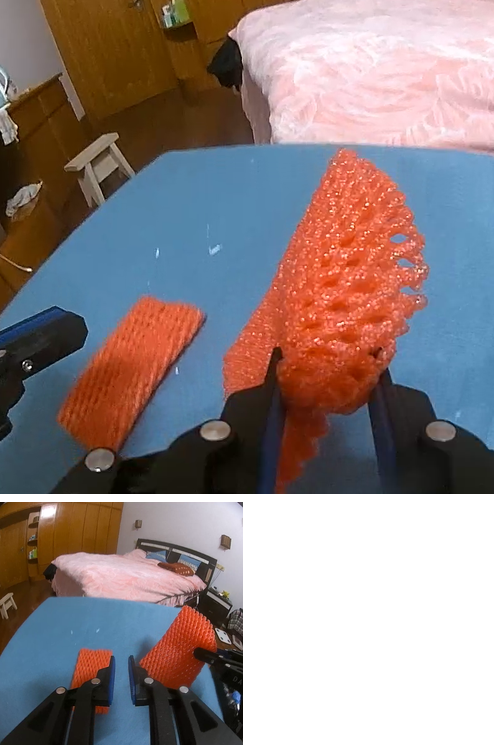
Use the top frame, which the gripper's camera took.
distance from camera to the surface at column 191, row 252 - 14 inches.
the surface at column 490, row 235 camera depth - 10 inches.
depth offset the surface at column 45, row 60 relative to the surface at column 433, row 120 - 91 inches.
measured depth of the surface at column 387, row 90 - 21 inches.
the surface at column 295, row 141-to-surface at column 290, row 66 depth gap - 3 inches.
